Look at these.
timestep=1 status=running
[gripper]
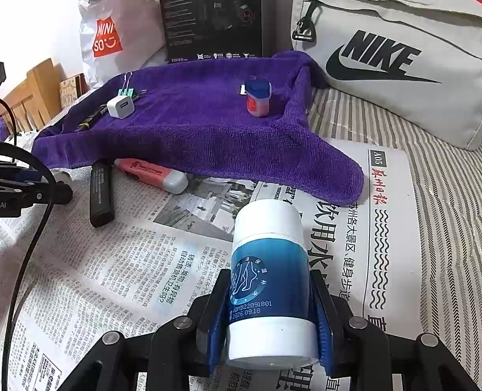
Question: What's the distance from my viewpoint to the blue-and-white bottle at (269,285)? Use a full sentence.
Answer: The depth of the blue-and-white bottle at (269,285) is 8.5 cm.

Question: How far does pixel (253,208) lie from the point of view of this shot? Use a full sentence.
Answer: Seen from the camera, pixel (253,208) lies at a depth of 11.8 cm.

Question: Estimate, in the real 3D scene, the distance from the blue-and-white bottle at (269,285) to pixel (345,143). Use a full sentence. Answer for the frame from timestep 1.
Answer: In the real scene, the blue-and-white bottle at (269,285) and pixel (345,143) are separated by 15.6 cm, point to point.

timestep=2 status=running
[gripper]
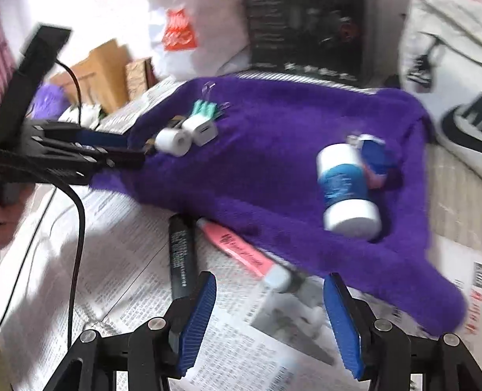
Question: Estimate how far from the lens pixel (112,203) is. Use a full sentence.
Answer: Measured from the camera, pixel (112,203) is 25.1 cm away.

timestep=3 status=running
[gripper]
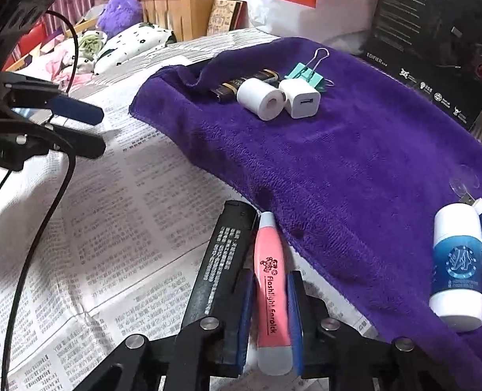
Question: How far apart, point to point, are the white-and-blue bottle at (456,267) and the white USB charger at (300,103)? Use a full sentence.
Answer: Going straight from the white-and-blue bottle at (456,267) to the white USB charger at (300,103) covers 16.7 cm.

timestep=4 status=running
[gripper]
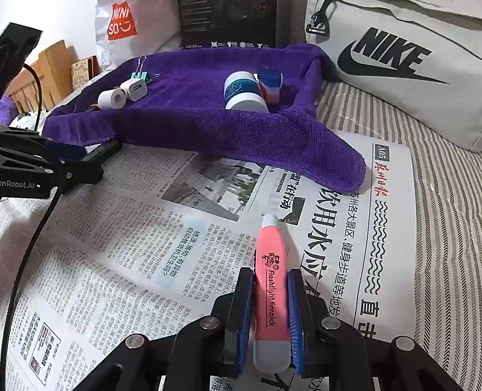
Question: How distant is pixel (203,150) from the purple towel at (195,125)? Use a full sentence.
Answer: The distance of the purple towel at (195,125) from pixel (203,150) is about 2.4 cm.

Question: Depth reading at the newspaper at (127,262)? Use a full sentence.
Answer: The distance from the camera to the newspaper at (127,262) is 13.5 cm.

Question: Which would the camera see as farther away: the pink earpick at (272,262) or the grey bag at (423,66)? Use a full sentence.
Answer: For the pink earpick at (272,262) versus the grey bag at (423,66), the deeper object is the grey bag.

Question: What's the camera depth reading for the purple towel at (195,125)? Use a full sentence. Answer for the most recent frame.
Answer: Looking through the camera, the purple towel at (195,125) is about 18.2 cm away.

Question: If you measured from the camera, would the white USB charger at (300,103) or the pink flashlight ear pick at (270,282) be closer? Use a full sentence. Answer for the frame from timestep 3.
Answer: Between the white USB charger at (300,103) and the pink flashlight ear pick at (270,282), the one closer to the camera is the pink flashlight ear pick.

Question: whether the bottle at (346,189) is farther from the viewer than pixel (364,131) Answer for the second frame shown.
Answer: No

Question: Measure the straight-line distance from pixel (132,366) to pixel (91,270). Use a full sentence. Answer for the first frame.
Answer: A string stretched from pixel (132,366) to pixel (91,270) would measure 9.8 cm.

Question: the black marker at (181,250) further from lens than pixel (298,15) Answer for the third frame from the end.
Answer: No

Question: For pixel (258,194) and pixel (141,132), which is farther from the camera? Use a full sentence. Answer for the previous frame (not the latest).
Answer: Of pixel (258,194) and pixel (141,132), the one with the larger depth is pixel (141,132).

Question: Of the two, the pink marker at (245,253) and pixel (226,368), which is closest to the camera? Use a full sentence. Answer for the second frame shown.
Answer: Comparing how far the pink marker at (245,253) and pixel (226,368) are from the camera, the nearer is pixel (226,368).

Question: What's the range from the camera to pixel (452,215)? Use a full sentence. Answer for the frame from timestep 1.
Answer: The distance from the camera to pixel (452,215) is 13.5 cm.

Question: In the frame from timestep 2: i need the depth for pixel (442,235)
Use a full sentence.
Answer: Pixel (442,235) has a depth from the camera of 14.7 cm.

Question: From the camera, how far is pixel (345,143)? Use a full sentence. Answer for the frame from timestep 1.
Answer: Seen from the camera, pixel (345,143) lies at a depth of 19.4 cm.

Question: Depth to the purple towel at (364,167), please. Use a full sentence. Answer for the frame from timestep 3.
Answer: In camera coordinates, the purple towel at (364,167) has a depth of 16.6 cm.

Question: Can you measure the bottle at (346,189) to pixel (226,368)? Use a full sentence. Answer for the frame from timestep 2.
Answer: A straight line from the bottle at (346,189) to pixel (226,368) would be 14.0 cm long.

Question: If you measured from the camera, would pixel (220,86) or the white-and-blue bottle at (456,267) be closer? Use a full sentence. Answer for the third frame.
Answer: Checking pixel (220,86) against the white-and-blue bottle at (456,267), the one with less depth is the white-and-blue bottle at (456,267).

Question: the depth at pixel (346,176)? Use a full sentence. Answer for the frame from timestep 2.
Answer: The z-distance from the camera to pixel (346,176) is 15.7 cm.

